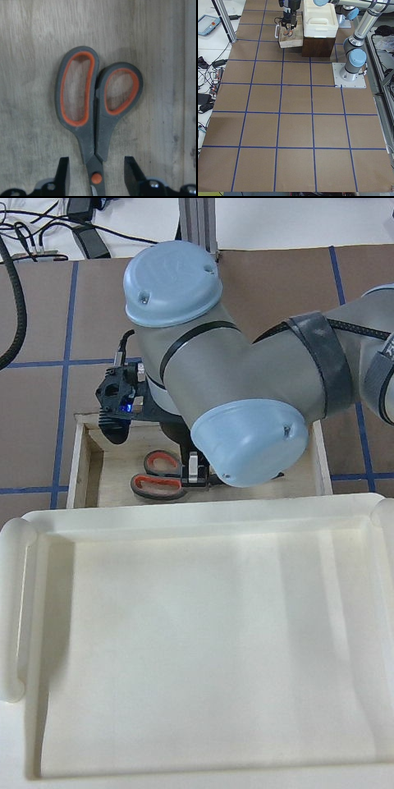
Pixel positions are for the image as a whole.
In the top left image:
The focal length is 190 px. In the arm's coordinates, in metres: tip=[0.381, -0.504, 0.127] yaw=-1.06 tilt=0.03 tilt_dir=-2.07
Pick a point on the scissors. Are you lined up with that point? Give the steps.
Scissors: pixel (89, 137)
Spot straight below the gripper: (95, 158)
Error right in the image ≈ -0.005 m
Error up in the image ≈ 0.021 m
Image right, in the arm's axes = (cos(yaw), sin(yaw)) = (cos(-1.06), sin(-1.06)) = (0.489, -0.872)
Image up, in the arm's axes = (-sin(yaw), cos(yaw)) = (0.872, 0.489)
Move = error right × image right + error up × image up = -0.005 × (0.489, -0.872) + 0.021 × (0.872, 0.489) = (0.016, 0.015) m
Target = tip + move = (0.381, -0.504) + (0.016, 0.015) = (0.397, -0.489) m
Length of the move = √(0.016² + 0.015²) = 0.022 m
Lined up (within 0.02 m)? 0.022 ≥ 0.02, so no
